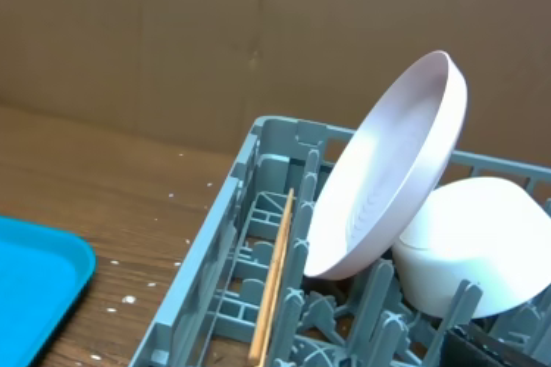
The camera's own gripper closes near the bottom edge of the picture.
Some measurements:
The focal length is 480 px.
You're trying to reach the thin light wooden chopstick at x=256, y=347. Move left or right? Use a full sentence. The thin light wooden chopstick at x=256, y=347 lies to the gripper's right.
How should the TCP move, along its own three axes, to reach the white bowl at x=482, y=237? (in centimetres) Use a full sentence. In the gripper's own frame, the offset from the fingertips to the white bowl at x=482, y=237 is 17.6 centimetres right, 9.1 centimetres down and 19.7 centimetres forward.
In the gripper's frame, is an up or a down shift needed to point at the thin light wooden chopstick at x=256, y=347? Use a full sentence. To aim directly at the thin light wooden chopstick at x=256, y=347, the end effector must shift, in its own frame, down.
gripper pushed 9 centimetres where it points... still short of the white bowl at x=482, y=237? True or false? true
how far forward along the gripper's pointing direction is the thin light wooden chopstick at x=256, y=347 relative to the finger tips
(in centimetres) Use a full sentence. The remaining forward travel before the fingers are even with the thin light wooden chopstick at x=256, y=347 is 15.1 centimetres.
